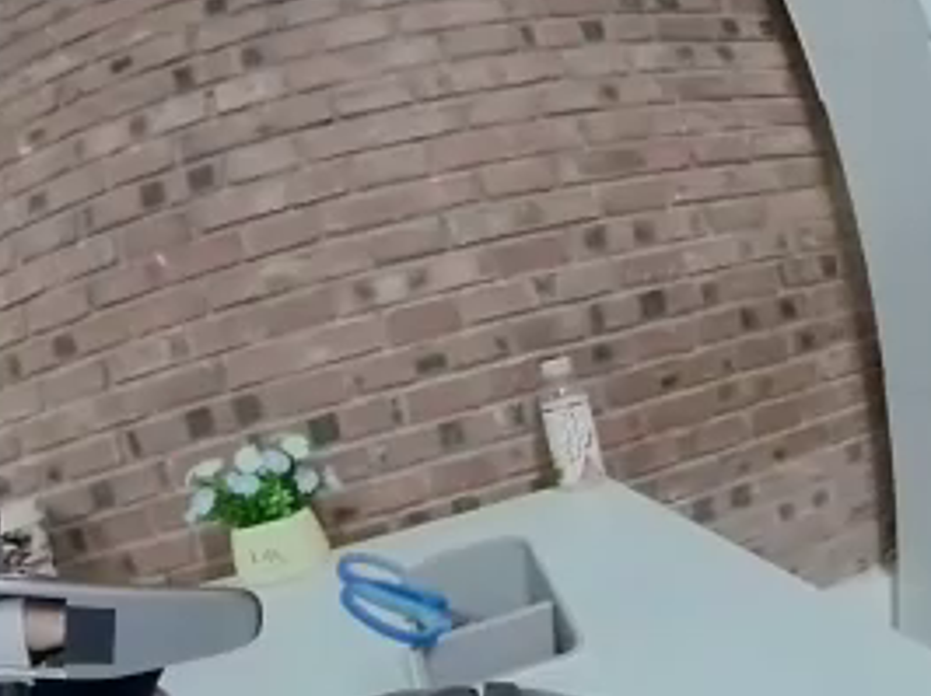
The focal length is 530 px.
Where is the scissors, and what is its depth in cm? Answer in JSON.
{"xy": [383, 599], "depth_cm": 29.5}
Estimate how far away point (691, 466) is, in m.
0.835
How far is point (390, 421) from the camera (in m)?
0.760
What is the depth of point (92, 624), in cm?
14.6
